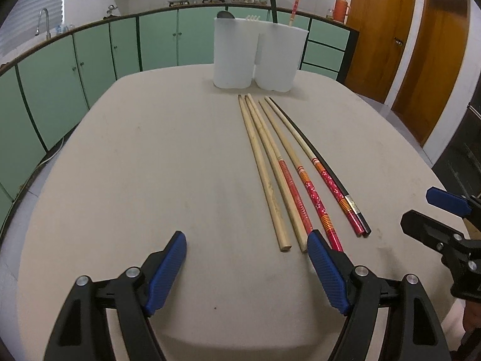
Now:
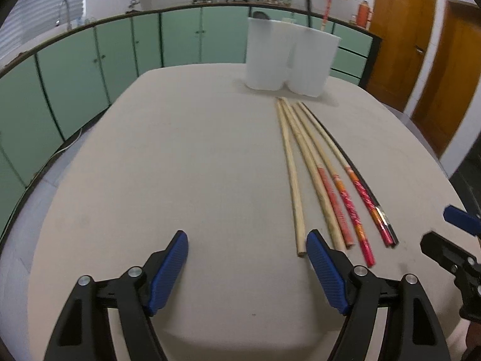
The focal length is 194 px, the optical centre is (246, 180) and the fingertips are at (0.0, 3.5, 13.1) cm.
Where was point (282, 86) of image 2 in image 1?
[250, 83]
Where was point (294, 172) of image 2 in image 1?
[263, 167]
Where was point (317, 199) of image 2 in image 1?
[279, 192]
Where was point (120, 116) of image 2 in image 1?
[97, 122]
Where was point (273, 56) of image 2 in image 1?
[240, 54]
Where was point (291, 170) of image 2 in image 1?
[260, 165]
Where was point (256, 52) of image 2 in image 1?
[222, 50]
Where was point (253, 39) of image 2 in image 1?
[218, 38]
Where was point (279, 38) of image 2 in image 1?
[244, 35]
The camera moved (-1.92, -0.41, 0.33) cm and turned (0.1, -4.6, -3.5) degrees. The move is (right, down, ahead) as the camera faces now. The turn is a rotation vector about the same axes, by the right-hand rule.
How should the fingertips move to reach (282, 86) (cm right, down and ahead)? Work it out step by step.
In image 1: (250, 83)
Lens distortion: too large to triangulate
Depth by eye: about 30.2 cm
Right of the camera: about 6.1 cm
Down from the camera: about -16.3 cm
Offset = (right, down, depth) - fingertips = (6.1, -16.3, 30.2) - (0.0, 3.5, 13.1) = (6.1, -19.8, 17.1) cm
Between the fingers? no
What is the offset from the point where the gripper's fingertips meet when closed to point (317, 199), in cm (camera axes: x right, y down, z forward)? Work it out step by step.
In image 1: (279, 192)
Lens distortion: too large to triangulate
Depth by eye: about 15.4 cm
Right of the camera: about 5.9 cm
Down from the camera: about 1.6 cm
Offset = (right, down, depth) - fingertips = (5.9, 1.6, 15.4) - (0.0, 3.5, 13.1) = (5.9, -1.9, 2.3) cm
Between the fingers? no
